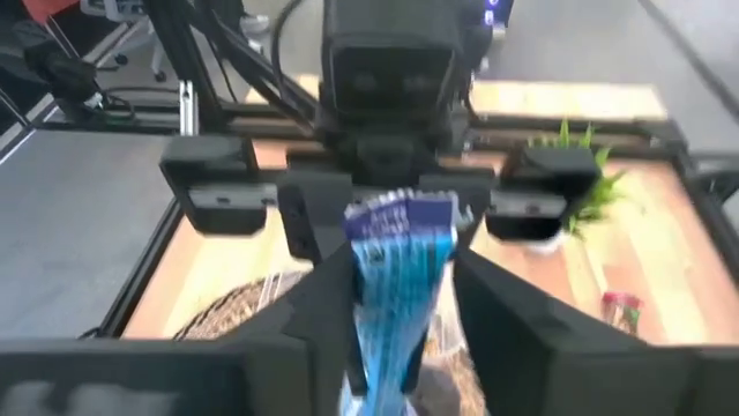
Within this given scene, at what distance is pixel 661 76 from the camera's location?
6.861 ft

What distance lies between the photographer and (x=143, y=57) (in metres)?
2.327

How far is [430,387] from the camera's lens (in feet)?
1.116

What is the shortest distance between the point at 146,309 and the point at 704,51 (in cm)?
307.4

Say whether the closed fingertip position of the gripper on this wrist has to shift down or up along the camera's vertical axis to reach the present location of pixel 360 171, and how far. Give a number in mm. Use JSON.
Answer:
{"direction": "up", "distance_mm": 33}

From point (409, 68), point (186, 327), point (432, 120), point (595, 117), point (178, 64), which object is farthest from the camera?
point (595, 117)

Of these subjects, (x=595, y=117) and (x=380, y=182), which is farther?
(x=595, y=117)

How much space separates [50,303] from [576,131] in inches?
65.70

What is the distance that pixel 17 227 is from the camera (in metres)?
1.524

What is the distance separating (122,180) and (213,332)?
1569mm

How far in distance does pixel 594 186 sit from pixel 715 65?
285.8cm

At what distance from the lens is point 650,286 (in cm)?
44.4

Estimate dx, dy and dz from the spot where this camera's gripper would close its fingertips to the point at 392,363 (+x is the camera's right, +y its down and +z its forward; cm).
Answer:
(-0.4, 2.9, 0.5)

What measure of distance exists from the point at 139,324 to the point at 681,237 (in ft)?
2.254

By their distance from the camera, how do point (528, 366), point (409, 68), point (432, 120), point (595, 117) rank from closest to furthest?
point (528, 366) → point (409, 68) → point (432, 120) → point (595, 117)

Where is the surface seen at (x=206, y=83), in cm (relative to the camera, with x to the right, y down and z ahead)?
(-24.7, -18.6, 56.9)

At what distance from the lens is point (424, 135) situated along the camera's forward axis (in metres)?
0.168

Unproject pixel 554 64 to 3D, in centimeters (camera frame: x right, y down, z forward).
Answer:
(108.9, -83.2, 218.8)

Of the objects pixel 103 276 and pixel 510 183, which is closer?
pixel 510 183

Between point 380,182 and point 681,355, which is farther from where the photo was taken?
point 380,182

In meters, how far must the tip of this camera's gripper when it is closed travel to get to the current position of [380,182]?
0.063

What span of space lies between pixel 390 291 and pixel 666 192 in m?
0.602

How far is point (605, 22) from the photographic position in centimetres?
247.8

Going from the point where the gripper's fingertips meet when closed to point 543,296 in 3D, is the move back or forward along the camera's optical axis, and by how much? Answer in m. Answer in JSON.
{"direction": "back", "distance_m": 0.035}

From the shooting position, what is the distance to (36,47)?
0.553 metres

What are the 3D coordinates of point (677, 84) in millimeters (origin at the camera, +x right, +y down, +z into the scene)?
(1692, -665, 2041)

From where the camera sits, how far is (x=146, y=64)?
2.283 metres
